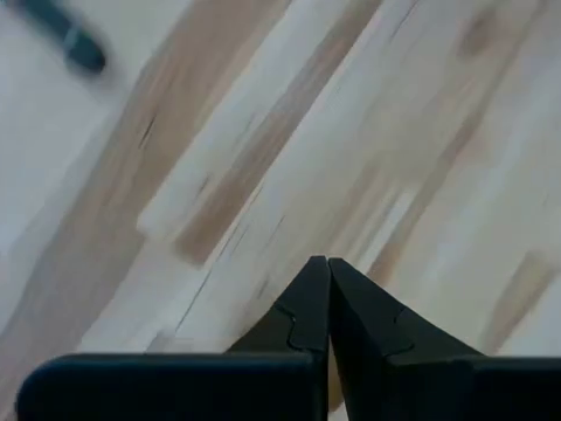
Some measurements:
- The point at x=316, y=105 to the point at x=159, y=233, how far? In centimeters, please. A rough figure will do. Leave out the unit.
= 12
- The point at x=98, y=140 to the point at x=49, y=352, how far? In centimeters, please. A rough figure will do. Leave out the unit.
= 12
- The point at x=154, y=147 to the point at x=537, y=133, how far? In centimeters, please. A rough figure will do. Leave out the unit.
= 26
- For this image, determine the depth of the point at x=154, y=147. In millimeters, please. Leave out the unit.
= 211
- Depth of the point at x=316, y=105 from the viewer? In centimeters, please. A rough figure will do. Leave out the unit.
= 23
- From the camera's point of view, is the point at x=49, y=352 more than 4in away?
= yep
